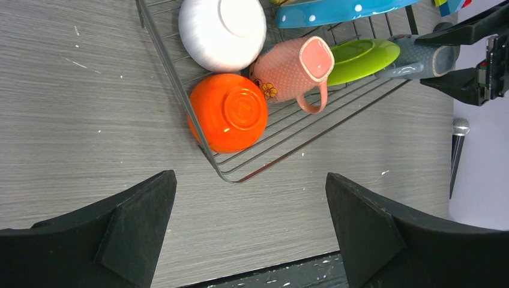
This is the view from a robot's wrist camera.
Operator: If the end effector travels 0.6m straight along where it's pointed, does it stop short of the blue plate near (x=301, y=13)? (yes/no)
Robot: No
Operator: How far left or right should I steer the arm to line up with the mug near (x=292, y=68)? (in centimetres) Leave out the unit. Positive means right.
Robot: 5
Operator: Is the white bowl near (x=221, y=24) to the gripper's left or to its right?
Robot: left
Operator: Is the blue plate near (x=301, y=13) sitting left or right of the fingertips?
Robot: right
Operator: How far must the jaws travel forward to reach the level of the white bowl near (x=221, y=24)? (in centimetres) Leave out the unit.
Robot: 21
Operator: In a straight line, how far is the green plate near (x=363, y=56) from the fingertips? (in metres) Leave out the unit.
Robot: 0.31
